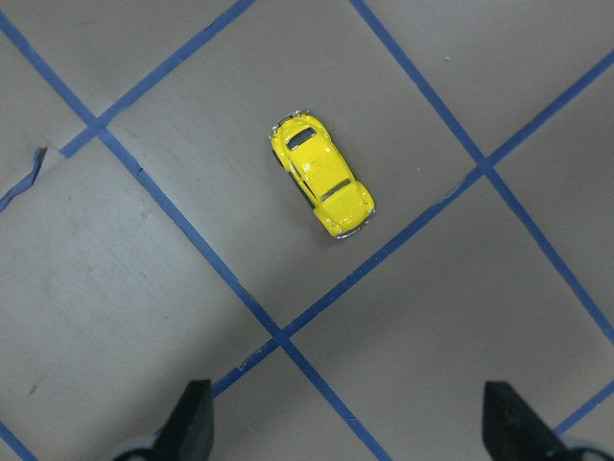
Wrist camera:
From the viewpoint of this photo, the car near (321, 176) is 35 cm away.
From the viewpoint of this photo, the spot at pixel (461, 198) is 39 cm away.
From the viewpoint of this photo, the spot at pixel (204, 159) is 37 cm away.
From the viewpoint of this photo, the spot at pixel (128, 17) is 36 cm away.
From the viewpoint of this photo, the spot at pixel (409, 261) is 39 cm away.
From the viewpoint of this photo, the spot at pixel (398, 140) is 38 cm away.
